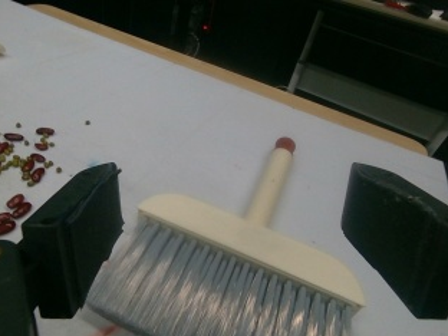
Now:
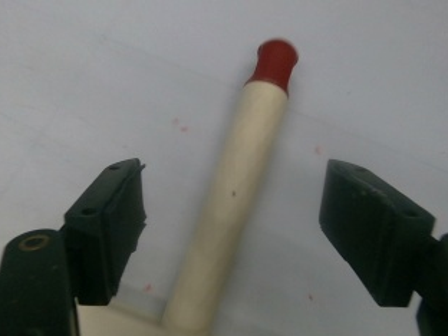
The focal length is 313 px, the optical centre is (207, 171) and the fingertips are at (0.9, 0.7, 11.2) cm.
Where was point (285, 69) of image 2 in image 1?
[291, 147]
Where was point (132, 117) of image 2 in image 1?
[211, 157]
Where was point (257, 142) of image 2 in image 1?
[282, 167]
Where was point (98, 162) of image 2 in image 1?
[194, 172]
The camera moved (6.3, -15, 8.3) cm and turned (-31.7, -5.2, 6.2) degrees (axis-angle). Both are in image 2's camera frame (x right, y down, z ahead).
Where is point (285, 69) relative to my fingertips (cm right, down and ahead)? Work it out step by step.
Same point in image 1: (291, 147)
Lens distortion: small
Corrected for the turn = (291, 147) rotated by (31.7, 5.2, -6.2) degrees = (333, -77)
Disparity in y = -77 − 69 = -146 px
Pixels from centre = -77 − 171 = -248 px
Depth = (focal length × move down − pixels from centre × move ahead) / disparity = (313 × (-15) − (-248) × 8.3) / (-146) = (-4695 − (-2058.4)) / (-146) = -2636.6 / (-146) = 18.1 cm
Right of the camera = (x − centre x) × depth / focal length = (285 − 207) × 18.1 / 313 = 4.5 cm
Down from the camera = (y − centre y) × depth / focal length = (69 − 171) × 18.1 / 313 = -5.9 cm
Offset = (right, down, depth) − fingertips = (4.5, -5.9, 18.1) − (0.9, 0.7, 11.2) = (3.6, -6.6, 6.9) cm
Is that point where the fingertips would close? no
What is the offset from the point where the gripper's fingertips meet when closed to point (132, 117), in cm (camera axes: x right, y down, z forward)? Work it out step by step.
Same point in image 1: (211, 157)
Lens distortion: small
Corrected for the turn = (211, 157) rotated by (31.7, 5.2, -6.2) degrees = (231, -45)
Disparity in y = -45 − 117 = -162 px
Pixels from centre = -45 − 171 = -216 px
Depth = (focal length × move down − pixels from centre × move ahead) / disparity = (313 × (-15) − (-216) × 8.3) / (-162) = (-4695 − (-1792.8)) / (-162) = -2902.2 / (-162) = 17.9 cm
Right of the camera = (x − centre x) × depth / focal length = (132 − 207) × 17.9 / 313 = -4.3 cm
Down from the camera = (y − centre y) × depth / focal length = (117 − 171) × 17.9 / 313 = -3.1 cm
Offset = (right, down, depth) − fingertips = (-4.3, -3.1, 17.9) − (0.9, 0.7, 11.2) = (-5.2, -3.8, 6.7) cm
Is that point where the fingertips would close? no
